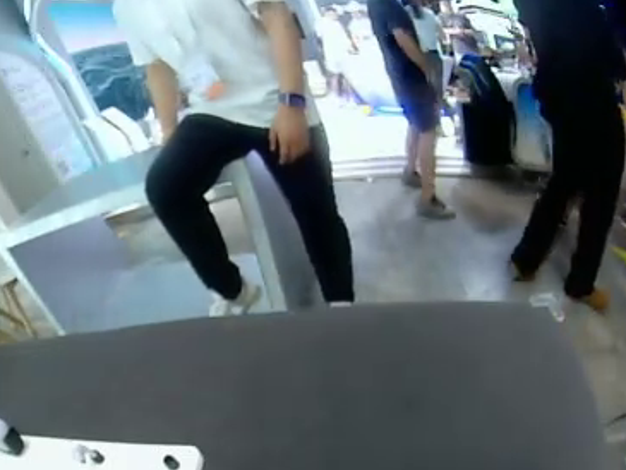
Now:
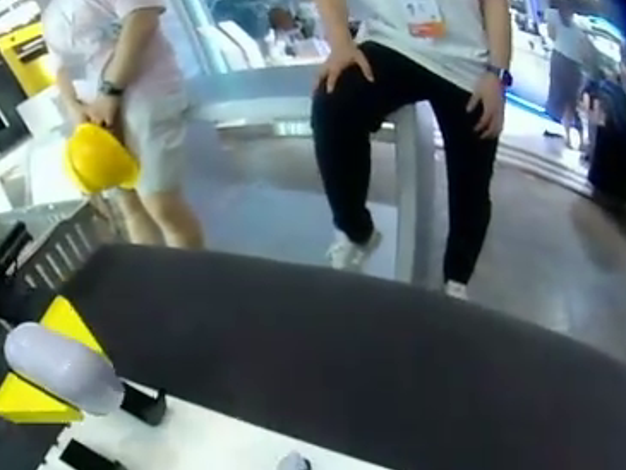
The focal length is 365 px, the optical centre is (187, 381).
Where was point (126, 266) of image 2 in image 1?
[9, 359]
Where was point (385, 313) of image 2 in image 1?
[167, 345]
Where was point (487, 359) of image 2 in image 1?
[245, 351]
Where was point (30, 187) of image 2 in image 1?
out of view
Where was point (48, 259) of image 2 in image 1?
out of view
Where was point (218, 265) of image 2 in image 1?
[65, 344]
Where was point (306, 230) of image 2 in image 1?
[195, 295]
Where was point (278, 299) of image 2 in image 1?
[99, 357]
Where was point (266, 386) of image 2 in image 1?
[87, 416]
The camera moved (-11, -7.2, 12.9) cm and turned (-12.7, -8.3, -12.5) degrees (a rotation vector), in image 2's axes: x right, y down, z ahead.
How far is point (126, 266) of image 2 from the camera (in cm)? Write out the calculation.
Same point in image 1: (9, 359)
Lens distortion: too large to triangulate
Depth ≈ 43.3 cm
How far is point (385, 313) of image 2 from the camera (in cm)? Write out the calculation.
Same point in image 1: (167, 345)
Lens distortion: too large to triangulate
Depth ≈ 27.0 cm
